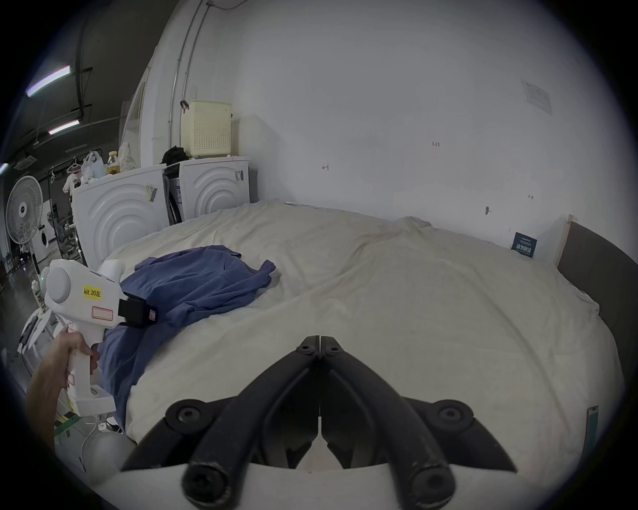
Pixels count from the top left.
What's the camera depth reading for pixel (250, 307)? In centimetres, please. A rough figure will do. Don't use digits.
thirty-two centimetres
In the actual world, pixel (190, 249) is how far from pixel (386, 138)? In centimetres, please. A rough figure will do. Don't use digits.
one hundred five centimetres
Tell which is farther away: pixel (266, 161) or pixel (386, 138).
pixel (266, 161)
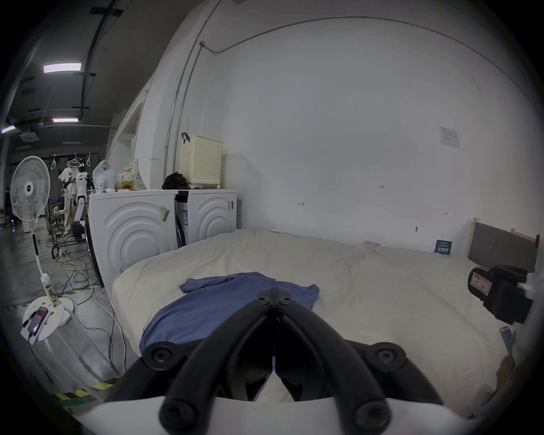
What's the camera depth reading for pixel (353, 255)? In centimetres, please. A rough figure will do. Don't use digits.
eighty-three centimetres
In the actual world, pixel (259, 112) is how far from pixel (197, 228)? In centimetres, please. A rough figure will do. Don't use digits.
one hundred twenty-eight centimetres
Tell which is farther away: pixel (331, 234) or pixel (380, 340).
pixel (331, 234)
